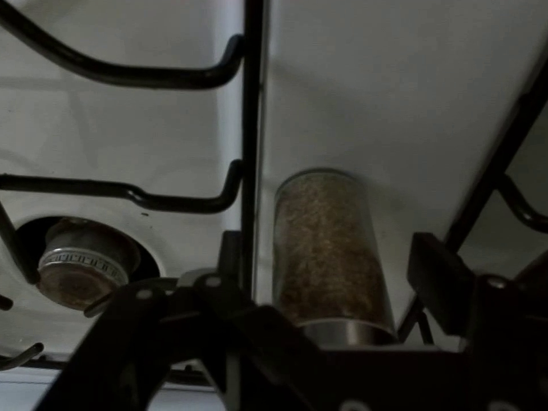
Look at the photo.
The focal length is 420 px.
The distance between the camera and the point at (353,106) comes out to seventeen centimetres.
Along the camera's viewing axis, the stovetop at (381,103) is seventeen centimetres out.
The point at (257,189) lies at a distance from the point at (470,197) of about ten centimetres.
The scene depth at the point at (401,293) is twenty-six centimetres.
